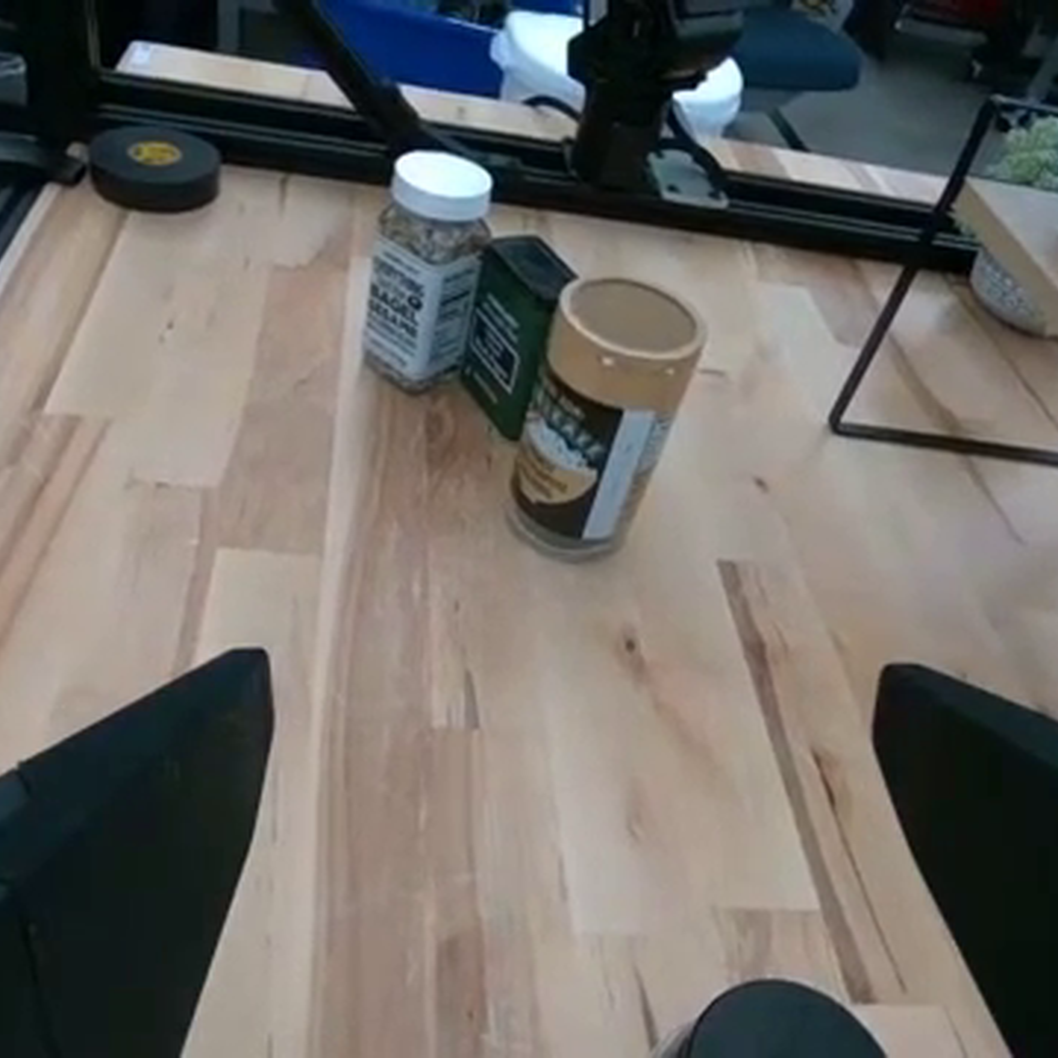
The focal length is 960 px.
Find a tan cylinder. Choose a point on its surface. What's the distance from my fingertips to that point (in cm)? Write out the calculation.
Where the fingertips would meet: pixel (579, 696), depth ≈ 10.9 cm
Tan cylinder: pixel (624, 327), depth ≈ 36.8 cm
Forward = object depth - fingertip depth = 36.8 - 10.9 = 25.9 cm
Right of the fingertips ≈ 4.3 cm
Down from the fingertips ≈ -9.8 cm
Total distance = √(forward² + right² + down²) = √(25.9² + 4.3² + (-9.8)²) = 28.0 cm
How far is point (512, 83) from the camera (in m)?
1.69
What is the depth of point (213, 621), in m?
0.37
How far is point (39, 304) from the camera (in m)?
0.49
